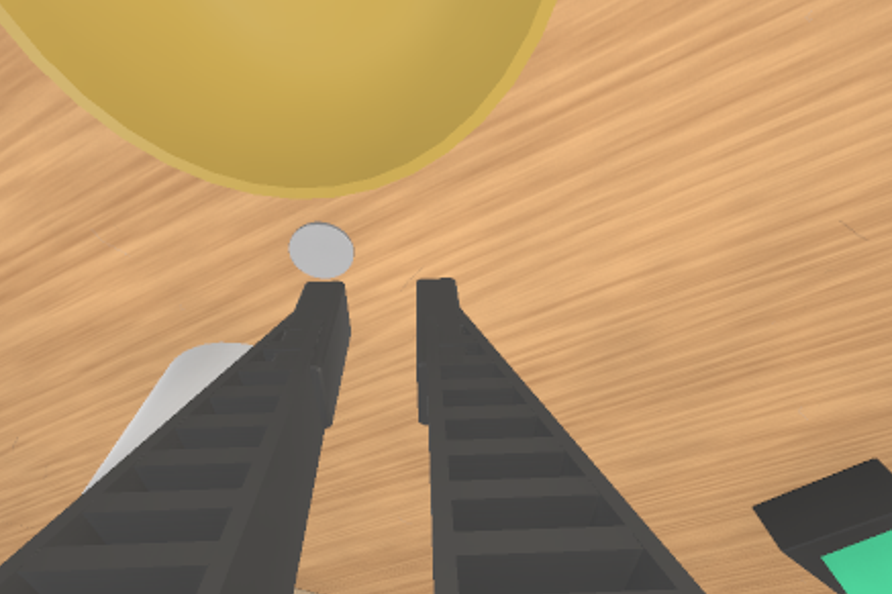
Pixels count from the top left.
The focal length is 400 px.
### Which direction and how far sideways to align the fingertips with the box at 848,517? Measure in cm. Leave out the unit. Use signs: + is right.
23

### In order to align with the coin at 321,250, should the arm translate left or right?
left

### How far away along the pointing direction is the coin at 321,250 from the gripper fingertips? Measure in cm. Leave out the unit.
4

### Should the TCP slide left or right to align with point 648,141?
right

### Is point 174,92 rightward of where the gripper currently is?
nope

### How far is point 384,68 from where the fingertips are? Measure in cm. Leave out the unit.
6

